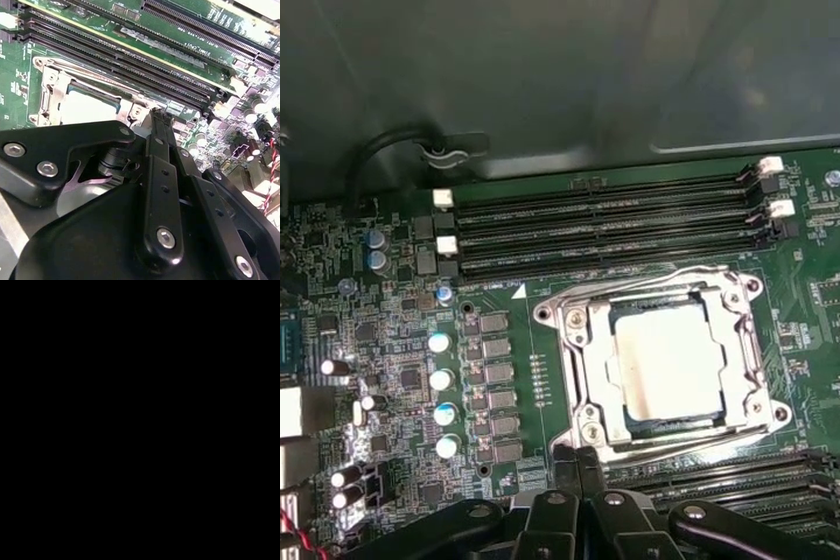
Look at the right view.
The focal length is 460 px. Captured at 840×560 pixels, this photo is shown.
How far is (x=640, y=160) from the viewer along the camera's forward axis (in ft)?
0.707

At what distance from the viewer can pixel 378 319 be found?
0.193 meters

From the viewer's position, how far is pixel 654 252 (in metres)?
0.205

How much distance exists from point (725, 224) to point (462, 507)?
0.537 ft

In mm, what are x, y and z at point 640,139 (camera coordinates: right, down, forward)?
(34, -60, 198)

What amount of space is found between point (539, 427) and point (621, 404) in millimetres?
35

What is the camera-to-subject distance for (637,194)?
0.688 ft

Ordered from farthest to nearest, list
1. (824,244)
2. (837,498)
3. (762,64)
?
(824,244), (837,498), (762,64)

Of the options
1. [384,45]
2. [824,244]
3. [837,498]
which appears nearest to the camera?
[384,45]

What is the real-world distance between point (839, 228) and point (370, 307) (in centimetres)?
21.6

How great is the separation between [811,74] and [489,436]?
0.183 metres

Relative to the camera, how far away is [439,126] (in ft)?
0.557

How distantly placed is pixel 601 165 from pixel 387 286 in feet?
0.361

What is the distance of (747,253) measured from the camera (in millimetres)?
211

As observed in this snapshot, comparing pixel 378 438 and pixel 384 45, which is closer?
pixel 384 45

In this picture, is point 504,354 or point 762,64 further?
point 504,354

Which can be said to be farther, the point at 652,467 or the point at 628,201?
the point at 628,201

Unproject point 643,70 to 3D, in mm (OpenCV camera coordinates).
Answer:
(28, -69, 154)

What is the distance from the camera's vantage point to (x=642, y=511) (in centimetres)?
10.3

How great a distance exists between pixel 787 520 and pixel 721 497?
0.087 feet

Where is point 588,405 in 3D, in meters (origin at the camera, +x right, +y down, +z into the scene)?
(0.012, 0.051, 0.187)

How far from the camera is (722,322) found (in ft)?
0.643

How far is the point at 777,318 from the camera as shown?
0.205m
